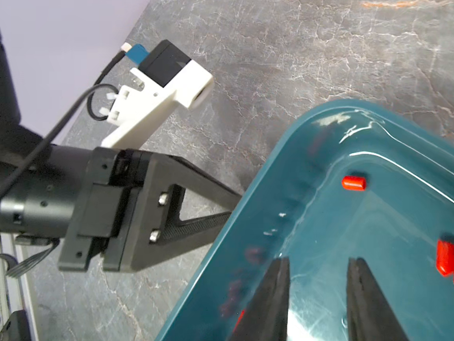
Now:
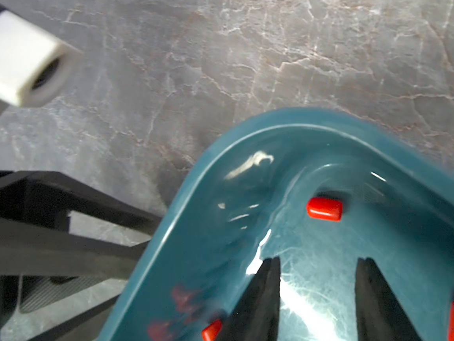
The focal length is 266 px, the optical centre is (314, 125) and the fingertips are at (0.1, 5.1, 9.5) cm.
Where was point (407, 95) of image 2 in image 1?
[408, 112]
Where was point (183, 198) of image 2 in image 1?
[269, 162]
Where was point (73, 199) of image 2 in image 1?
[196, 173]
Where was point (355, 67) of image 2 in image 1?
[375, 96]
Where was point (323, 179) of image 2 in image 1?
[352, 164]
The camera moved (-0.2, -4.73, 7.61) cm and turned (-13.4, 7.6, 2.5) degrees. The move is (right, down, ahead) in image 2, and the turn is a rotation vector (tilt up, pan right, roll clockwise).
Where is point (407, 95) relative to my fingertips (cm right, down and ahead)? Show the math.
Match in image 1: (408, 112)
Lens distortion: small
Without the rotation = (408, 112) rotated by (13.4, -7.6, -2.5) degrees = (371, 46)
Shift in y = 46 - 95 = -49 px
Pixels from centre = 46 - 125 = -79 px
Depth = (focal length × move down - pixels from centre × move ahead) / shift = (266 × (-4.73) - (-79) × 7.61) / (-49) = (-1258.18 - (-601.19)) / (-49) = -656.99 / (-49) = 13.4 cm
Right of the camera = (x - centre x) × depth / focal length = (407 - 314) × 13.4 / 266 = 4.7 cm
Down from the camera = (y - centre y) × depth / focal length = (95 - 125) × 13.4 / 266 = -1.5 cm
Offset = (right, down, depth) - fingertips = (4.7, -1.5, 13.4) - (0.1, 5.1, 9.5) = (4.6, -6.6, 3.9) cm
If I closed now, would that point be between the fingertips? no
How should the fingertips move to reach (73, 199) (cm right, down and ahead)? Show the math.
Match in image 1: (196, 173)
Lens distortion: small
Without the rotation = (196, 173) rotated by (13.4, -7.6, -2.5) degrees = (154, 118)
Shift in x = 154 - 73 = 81 px
Pixels from centre = 154 - 314 = -160 px
Depth = (focal length × move right - pixels from centre × move ahead) / shift = (266 × (-0.2) - (-160) × 7.61) / 81 = (-53.2 - (-1217.6)) / 81 = 1164.4 / 81 = 14.4 cm
Right of the camera ≈ -13.1 cm
Down from the camera ≈ 3.8 cm
Offset = (right, down, depth) - fingertips = (-13.1, 3.8, 14.4) - (0.1, 5.1, 9.5) = (-13.2, -1.3, 4.9) cm
If I closed now, would that point be between the fingertips? no
